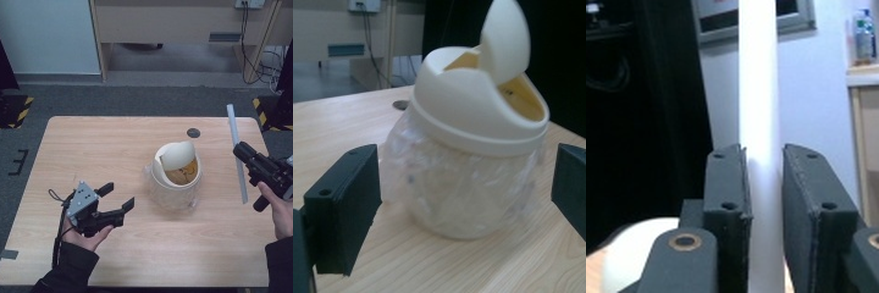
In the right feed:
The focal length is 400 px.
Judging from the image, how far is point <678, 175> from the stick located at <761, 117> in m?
about 1.68 m
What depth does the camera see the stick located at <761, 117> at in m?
about 0.12 m
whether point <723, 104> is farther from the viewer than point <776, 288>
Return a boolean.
true
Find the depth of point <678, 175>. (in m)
about 1.77 m
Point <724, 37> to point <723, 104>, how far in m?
about 0.31 m
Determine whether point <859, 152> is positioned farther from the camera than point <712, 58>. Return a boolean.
false
